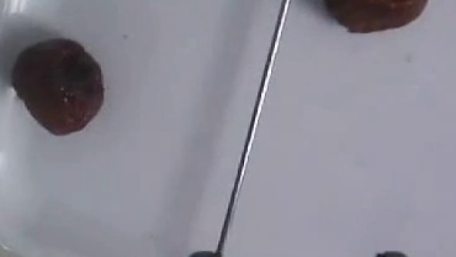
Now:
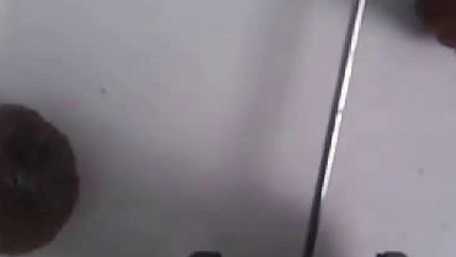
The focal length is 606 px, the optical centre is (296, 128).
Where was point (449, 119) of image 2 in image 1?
[345, 73]
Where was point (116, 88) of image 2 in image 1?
[133, 33]
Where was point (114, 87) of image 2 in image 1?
[132, 32]
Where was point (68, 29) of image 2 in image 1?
out of view
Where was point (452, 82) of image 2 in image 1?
[349, 49]
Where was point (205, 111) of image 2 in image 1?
[189, 54]
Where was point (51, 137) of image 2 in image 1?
[89, 61]
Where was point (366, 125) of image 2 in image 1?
[292, 73]
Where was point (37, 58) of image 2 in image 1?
[84, 9]
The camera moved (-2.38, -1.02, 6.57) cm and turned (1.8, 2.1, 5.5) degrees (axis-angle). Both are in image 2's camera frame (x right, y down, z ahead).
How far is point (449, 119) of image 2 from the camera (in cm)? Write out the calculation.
Match in image 1: (345, 73)
Lens distortion: small
Without the rotation = (345, 73) rotated by (-1.8, -2.1, -5.5) degrees = (318, 89)
Disparity in x = 318 - 449 = -131 px
Pixels from centre = 318 - 296 = 22 px
Depth = (focal length * move right - pixels from centre * move ahead) / disparity = (606 * (-2.38) - 22 * 6.57) / (-131) = (-1442.28 - 144.54) / (-131) = -1586.82 / (-131) = 12.1 cm
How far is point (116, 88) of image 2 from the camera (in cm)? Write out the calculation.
Match in image 1: (133, 33)
Lens distortion: small
Without the rotation = (133, 33) rotated by (-1.8, -2.1, -5.5) degrees = (102, 69)
Disparity in y = 69 - 88 = -19 px
Pixels from centre = 69 - 128 = -59 px
Depth = (focal length * move down - pixels from centre * move ahead) / disparity = (606 * (-1.02) - (-59) * 6.57) / (-19) = (-618.12 - (-387.63)) / (-19) = -230.49 / (-19) = 12.1 cm
